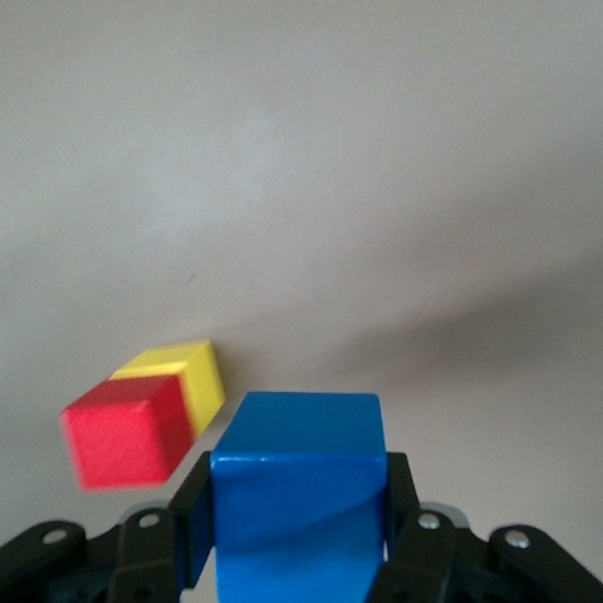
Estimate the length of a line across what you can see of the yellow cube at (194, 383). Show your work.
Actual size ≈ 6.4 cm
Edges: (146, 350), (223, 403)
Apparent size = √((223 − 146)² + (403 − 350)²) = 93 px
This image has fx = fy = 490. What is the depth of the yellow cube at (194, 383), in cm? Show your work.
Depth = focal length × actual size ÷ apparent size = 490 × 6.4 ÷ 93 = 33.7 cm
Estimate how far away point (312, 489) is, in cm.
14.2
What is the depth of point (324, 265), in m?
0.325
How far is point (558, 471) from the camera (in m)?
0.350
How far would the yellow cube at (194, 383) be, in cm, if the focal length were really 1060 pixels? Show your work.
Depth = focal length × actual size ÷ apparent size = 1060 × 6.4 ÷ 93 = 72.9 cm
